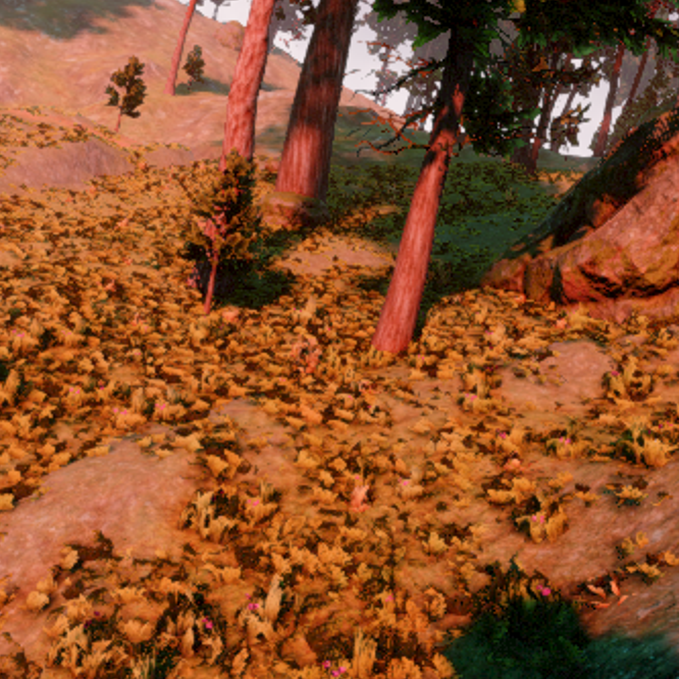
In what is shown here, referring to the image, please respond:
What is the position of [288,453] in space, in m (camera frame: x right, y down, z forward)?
(-0.58, 1.38, 8.36)

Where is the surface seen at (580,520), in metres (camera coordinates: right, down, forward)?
(2.38, 1.76, 6.33)

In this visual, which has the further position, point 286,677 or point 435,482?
point 435,482

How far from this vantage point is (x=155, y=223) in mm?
20961

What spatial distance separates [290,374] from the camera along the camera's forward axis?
1093 cm

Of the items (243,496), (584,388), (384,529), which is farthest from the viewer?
(584,388)

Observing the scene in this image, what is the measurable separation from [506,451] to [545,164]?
46831 millimetres

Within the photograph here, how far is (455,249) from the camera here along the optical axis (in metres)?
22.2

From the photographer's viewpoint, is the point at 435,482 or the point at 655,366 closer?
the point at 435,482

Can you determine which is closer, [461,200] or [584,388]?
[584,388]

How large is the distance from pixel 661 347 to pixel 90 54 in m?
60.2

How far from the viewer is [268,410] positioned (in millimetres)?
9087

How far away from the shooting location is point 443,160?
11869 millimetres

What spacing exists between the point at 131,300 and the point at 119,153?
578 inches

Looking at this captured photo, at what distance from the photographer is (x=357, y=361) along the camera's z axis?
466 inches

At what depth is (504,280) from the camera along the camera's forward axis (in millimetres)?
16291

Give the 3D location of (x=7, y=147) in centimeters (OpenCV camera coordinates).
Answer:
(-1165, -693, 2419)

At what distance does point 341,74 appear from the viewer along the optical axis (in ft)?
78.8

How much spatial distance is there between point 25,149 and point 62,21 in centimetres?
4535

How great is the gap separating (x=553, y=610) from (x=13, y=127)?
2760 centimetres

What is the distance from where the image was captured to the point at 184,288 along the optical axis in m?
16.6

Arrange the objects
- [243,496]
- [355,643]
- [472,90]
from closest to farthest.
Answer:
[355,643] → [243,496] → [472,90]

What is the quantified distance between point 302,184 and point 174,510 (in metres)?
18.6
